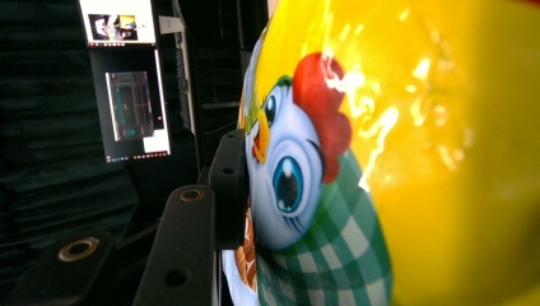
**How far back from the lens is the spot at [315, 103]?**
Approx. 6.4 centimeters

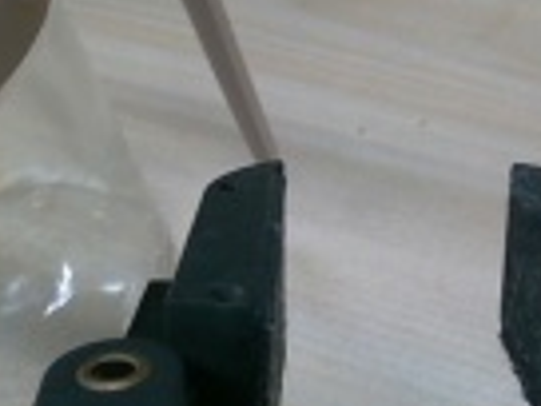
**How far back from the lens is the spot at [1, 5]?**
Approx. 13.4 centimeters

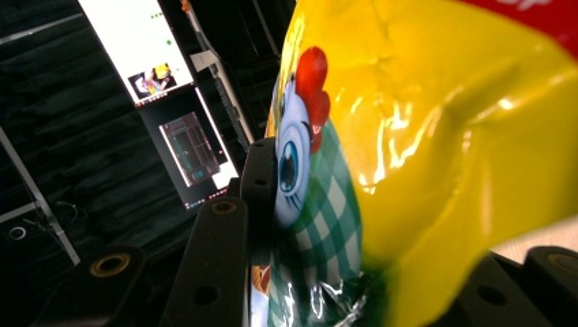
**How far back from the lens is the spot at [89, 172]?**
Approx. 207.2 centimeters

